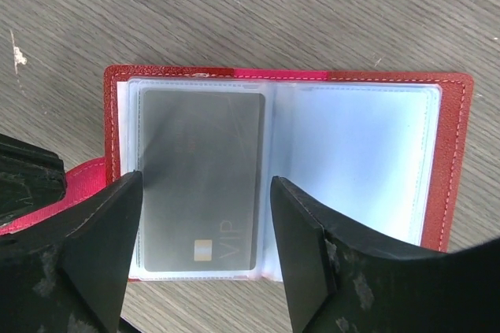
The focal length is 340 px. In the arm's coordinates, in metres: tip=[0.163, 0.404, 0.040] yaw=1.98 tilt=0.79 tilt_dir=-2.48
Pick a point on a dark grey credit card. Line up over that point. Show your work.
Dark grey credit card: at (201, 168)
Where the gripper would land: (206, 180)
Error right in the picture ~ -0.002 m
Error up in the picture ~ 0.005 m
Picture right, in the arm's axes = (cos(yaw), sin(yaw)) = (cos(1.98), sin(1.98)) = (-0.398, 0.917)
Picture up, in the arm's axes = (-sin(yaw), cos(yaw)) = (-0.917, -0.398)
Move = error right * picture right + error up * picture up = -0.002 * (-0.398, 0.917) + 0.005 * (-0.917, -0.398) = (-0.004, -0.004) m
Goal = tip + move = (0.163, 0.404) + (-0.004, -0.004) = (0.159, 0.400) m
Length of the move = sqrt((-0.004)**2 + (-0.004)**2) = 0.006 m
Lined up already (within 0.02 m)? 0.006 < 0.02, so yes
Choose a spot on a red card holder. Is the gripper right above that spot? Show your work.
Red card holder: at (456, 153)
Where the gripper would land: (206, 180)
Error right in the picture ~ 0.109 m
Error up in the picture ~ 0.014 m
Picture right, in the arm's axes = (cos(yaw), sin(yaw)) = (cos(1.98), sin(1.98)) = (-0.398, 0.917)
Picture up, in the arm's axes = (-sin(yaw), cos(yaw)) = (-0.917, -0.398)
Move = error right * picture right + error up * picture up = 0.109 * (-0.398, 0.917) + 0.014 * (-0.917, -0.398) = (-0.056, 0.094) m
Goal = tip + move = (0.163, 0.404) + (-0.056, 0.094) = (0.107, 0.498) m
Length of the move = sqrt((-0.056)**2 + 0.094**2) = 0.109 m
Lined up (within 0.02 m)? 0.109 >= 0.02, so no
